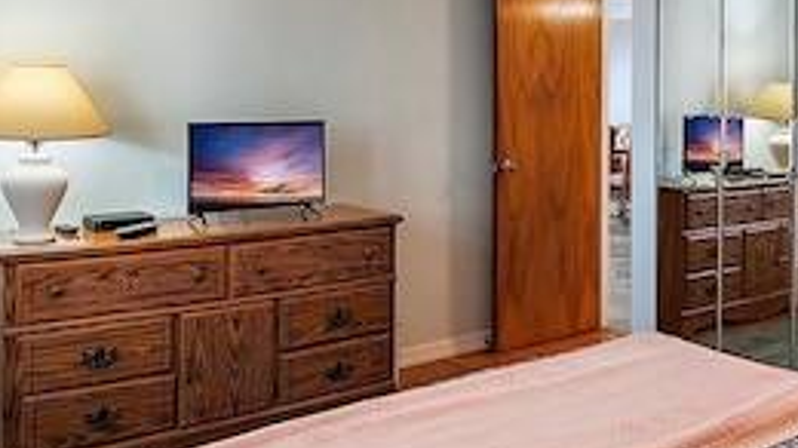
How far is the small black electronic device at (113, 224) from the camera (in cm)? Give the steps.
Opposite edges: (81, 224), (156, 220)
Physical size ≈ 27.5 cm
Size in pixels = sqrt((156 - 81)^2 + (224 - 220)^2) = 75 px
Focal length ≈ 900 px
Distance from the camera = focal length * physical size / size in pixels = 900 * 27.5 / 75 = 330.0 cm
